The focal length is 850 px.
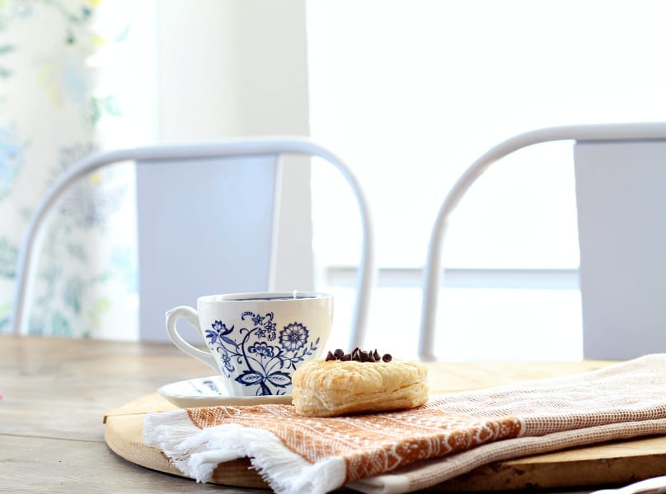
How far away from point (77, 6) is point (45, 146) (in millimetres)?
385

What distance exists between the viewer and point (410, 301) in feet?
7.98

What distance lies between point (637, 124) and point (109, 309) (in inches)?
68.5

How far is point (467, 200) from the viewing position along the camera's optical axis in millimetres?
2277

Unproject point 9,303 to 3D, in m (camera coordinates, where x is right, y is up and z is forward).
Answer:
(-0.87, -0.15, 2.29)

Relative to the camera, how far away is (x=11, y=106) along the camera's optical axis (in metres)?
2.26

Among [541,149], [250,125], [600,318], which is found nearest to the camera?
[600,318]

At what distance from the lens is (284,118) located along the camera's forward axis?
2.56 metres

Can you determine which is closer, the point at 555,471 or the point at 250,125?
the point at 555,471

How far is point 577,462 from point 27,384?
56cm

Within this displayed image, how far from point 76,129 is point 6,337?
1.24 metres

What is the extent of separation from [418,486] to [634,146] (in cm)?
77

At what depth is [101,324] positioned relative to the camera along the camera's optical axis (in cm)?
239

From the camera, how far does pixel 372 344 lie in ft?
8.21

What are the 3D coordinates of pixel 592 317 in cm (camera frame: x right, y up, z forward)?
(31, -8, 101)

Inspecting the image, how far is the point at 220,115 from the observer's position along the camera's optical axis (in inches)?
104

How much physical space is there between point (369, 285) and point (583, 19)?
132 centimetres

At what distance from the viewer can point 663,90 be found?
208cm

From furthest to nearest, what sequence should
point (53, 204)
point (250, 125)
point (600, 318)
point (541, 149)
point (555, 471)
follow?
point (250, 125), point (541, 149), point (53, 204), point (600, 318), point (555, 471)

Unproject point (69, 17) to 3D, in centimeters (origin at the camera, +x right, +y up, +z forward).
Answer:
(-71, 62, 229)

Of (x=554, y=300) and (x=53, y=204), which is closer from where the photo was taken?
(x=53, y=204)

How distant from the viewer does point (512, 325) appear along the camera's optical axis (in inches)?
89.0

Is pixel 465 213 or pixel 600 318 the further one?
pixel 465 213
